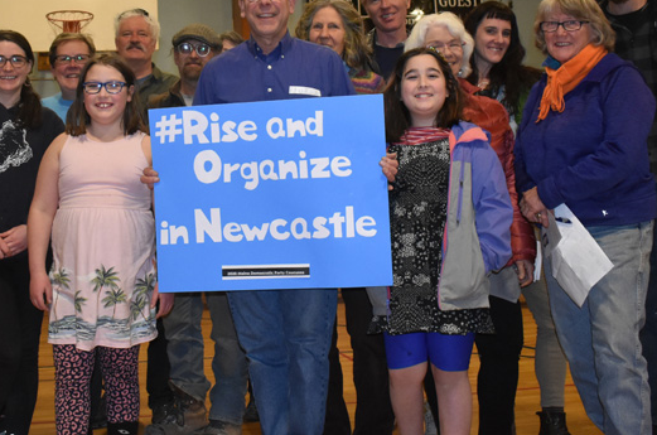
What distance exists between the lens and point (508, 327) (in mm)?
2624

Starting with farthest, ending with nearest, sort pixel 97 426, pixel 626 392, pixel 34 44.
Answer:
1. pixel 34 44
2. pixel 97 426
3. pixel 626 392

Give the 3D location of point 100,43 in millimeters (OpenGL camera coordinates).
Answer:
(-2281, 1741, -7730)

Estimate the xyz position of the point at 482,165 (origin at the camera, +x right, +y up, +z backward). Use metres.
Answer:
(0.47, 0.16, -2.37)

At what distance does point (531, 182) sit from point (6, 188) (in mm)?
1767

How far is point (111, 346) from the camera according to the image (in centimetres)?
245

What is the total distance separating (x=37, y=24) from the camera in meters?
7.65

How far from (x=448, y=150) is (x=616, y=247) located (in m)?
0.57

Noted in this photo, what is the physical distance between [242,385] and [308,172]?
110cm

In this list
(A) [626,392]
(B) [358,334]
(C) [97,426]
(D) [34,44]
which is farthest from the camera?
(D) [34,44]

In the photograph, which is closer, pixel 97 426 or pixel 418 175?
pixel 418 175

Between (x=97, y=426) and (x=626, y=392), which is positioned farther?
(x=97, y=426)

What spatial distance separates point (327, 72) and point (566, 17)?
78 centimetres

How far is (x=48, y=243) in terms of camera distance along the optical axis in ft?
8.55

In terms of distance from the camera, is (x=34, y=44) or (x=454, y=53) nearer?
(x=454, y=53)

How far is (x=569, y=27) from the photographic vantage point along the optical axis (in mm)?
2403

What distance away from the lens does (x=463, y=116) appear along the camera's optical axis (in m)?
2.52

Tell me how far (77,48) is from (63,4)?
15.2 feet

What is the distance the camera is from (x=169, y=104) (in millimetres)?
3340

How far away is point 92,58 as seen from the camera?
2600 mm

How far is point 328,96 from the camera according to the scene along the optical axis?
2462 mm

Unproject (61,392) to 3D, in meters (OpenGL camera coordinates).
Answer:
(-0.83, -0.54, -2.45)

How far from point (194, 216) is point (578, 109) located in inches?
48.5
